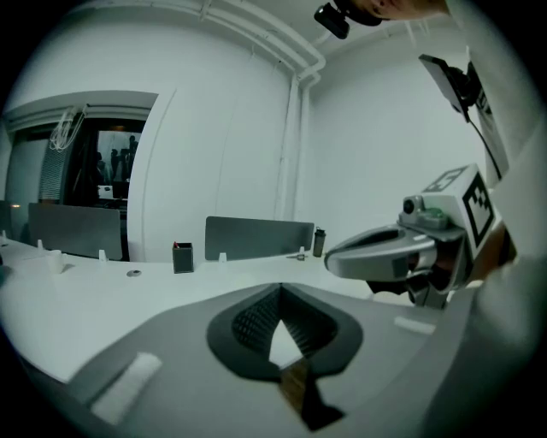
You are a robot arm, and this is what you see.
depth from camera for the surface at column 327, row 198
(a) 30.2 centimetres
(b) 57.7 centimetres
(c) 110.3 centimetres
(c) 110.3 centimetres
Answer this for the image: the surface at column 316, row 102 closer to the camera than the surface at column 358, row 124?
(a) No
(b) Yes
(a) No
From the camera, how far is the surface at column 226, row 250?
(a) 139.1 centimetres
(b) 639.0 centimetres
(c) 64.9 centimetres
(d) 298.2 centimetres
(c) 64.9 centimetres
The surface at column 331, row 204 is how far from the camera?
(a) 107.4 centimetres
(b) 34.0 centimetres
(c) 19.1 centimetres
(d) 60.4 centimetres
(a) 107.4 centimetres
